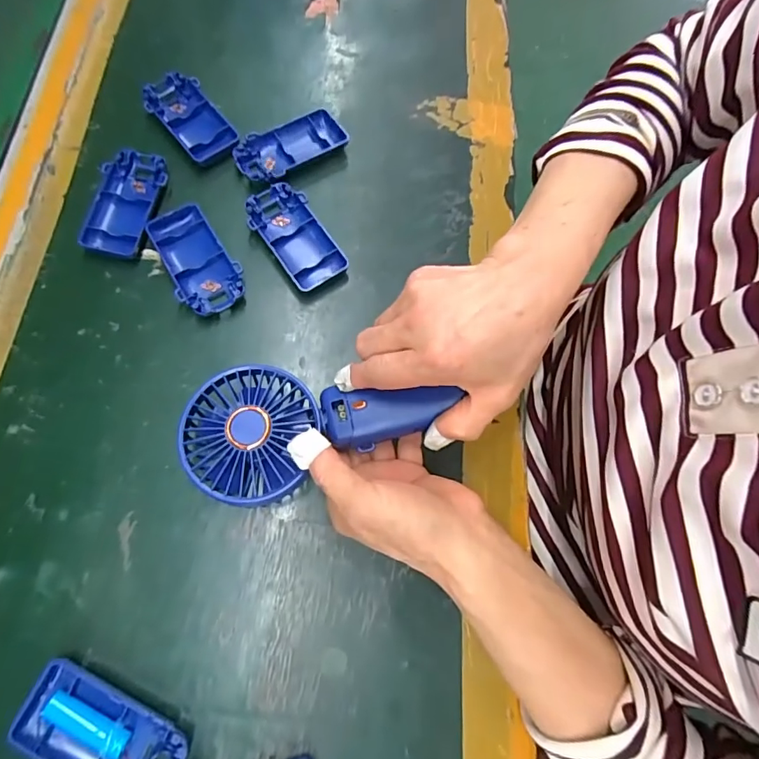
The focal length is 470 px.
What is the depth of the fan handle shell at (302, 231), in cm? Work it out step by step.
Endpoints: (263, 191), (325, 283)
Real span ≈ 8.9 cm
Apparent span = √((325 - 263)² + (283 - 191)²) = 111 px
Depth = focal length × real span / apparent span = 470 × 8.9 / 111 = 37.7 cm
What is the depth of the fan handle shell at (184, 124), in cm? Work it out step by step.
Endpoints: (160, 80), (219, 157)
Real span ≈ 8.3 cm
Apparent span = √((219 - 160)² + (157 - 80)²) = 97 px
Depth = focal length × real span / apparent span = 470 × 8.3 / 97 = 40.2 cm
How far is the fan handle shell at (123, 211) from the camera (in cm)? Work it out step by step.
Endpoints: (141, 152), (106, 255)
Real span ≈ 8.7 cm
Apparent span = √((141 - 106)² + (255 - 152)²) = 109 px
Depth = focal length × real span / apparent span = 470 × 8.7 / 109 = 37.5 cm
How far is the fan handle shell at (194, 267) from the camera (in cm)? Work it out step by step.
Endpoints: (174, 210), (223, 312)
Real span ≈ 8.8 cm
Apparent span = √((223 - 174)² + (312 - 210)²) = 113 px
Depth = focal length × real span / apparent span = 470 × 8.8 / 113 = 36.6 cm
